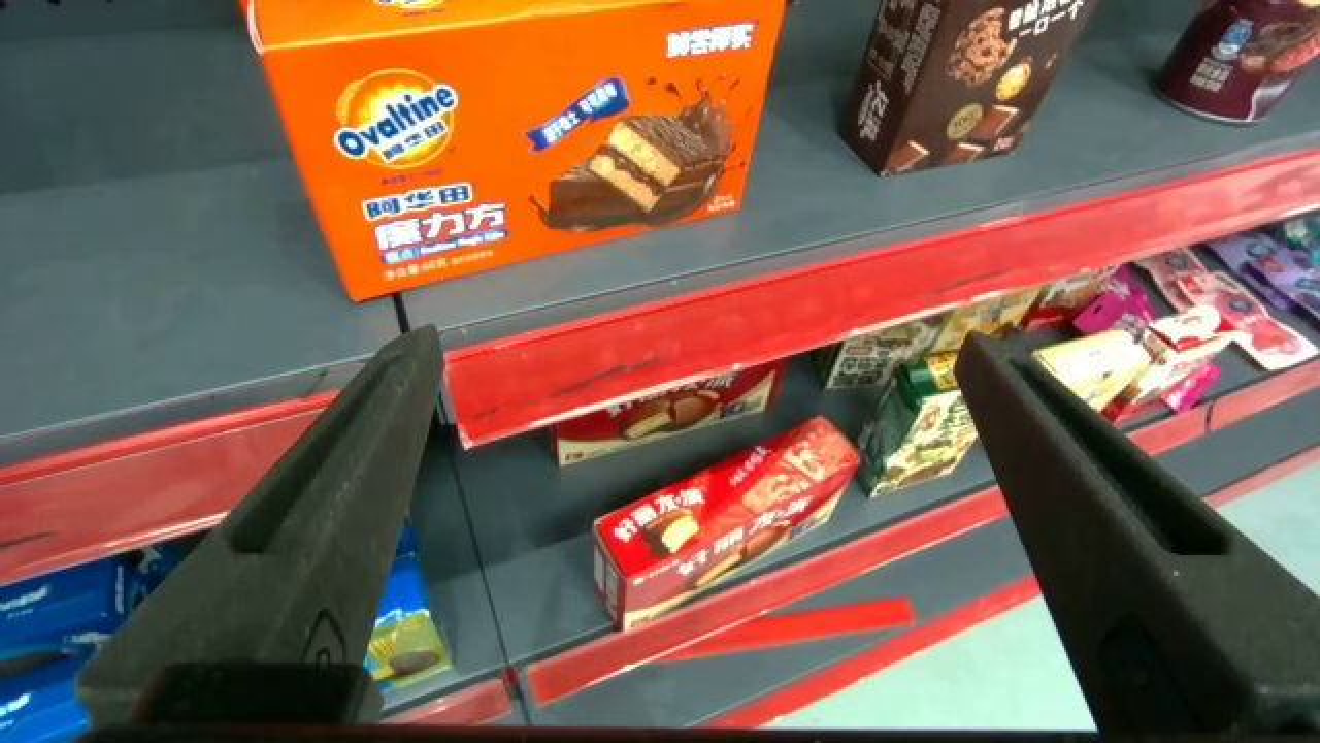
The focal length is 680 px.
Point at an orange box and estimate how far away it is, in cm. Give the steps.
Pixel: (520, 131)
Endpoints: (293, 149), (751, 149)
Span in the image = 751 - 293 = 458 px
Physical span ~ 16.8 cm
Distance = focal length * physical span / span in the image = 680 * 16.8 / 458 = 24.9 cm
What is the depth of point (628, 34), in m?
0.224
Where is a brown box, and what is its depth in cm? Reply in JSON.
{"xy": [964, 54], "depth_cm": 29.4}
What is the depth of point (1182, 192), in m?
0.360
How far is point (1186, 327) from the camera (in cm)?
67.1
